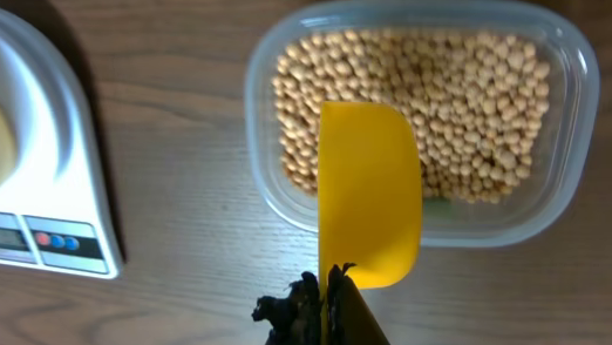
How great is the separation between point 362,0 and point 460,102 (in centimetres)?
7.3

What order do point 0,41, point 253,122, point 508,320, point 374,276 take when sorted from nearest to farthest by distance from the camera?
1. point 374,276
2. point 253,122
3. point 0,41
4. point 508,320

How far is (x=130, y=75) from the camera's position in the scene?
27.7cm

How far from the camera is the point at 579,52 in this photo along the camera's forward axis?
0.155 m

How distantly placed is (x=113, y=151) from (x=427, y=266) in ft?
0.855

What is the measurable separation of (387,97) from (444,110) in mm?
31

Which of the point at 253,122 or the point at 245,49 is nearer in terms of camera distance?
the point at 253,122

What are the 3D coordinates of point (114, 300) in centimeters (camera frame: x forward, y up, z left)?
(36.4, -12.2, 18.3)

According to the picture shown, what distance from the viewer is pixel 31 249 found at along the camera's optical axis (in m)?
0.337

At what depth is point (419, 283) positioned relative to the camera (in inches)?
11.53

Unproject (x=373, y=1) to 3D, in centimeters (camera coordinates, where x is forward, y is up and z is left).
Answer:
(16.9, 7.6, -3.0)

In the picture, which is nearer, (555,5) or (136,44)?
(555,5)

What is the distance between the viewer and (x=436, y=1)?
0.537ft

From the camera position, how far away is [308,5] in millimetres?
237

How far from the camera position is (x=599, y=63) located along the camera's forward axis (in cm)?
21.8

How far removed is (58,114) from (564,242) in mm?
361

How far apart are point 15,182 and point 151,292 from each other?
0.143m

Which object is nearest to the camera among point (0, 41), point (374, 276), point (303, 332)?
point (303, 332)

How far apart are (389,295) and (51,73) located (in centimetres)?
29.5

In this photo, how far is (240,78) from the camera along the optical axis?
0.262 m

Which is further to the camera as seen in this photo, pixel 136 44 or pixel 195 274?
pixel 195 274

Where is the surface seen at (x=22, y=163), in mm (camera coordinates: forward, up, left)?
(277, 6, 206)

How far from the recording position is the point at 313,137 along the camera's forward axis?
0.210m
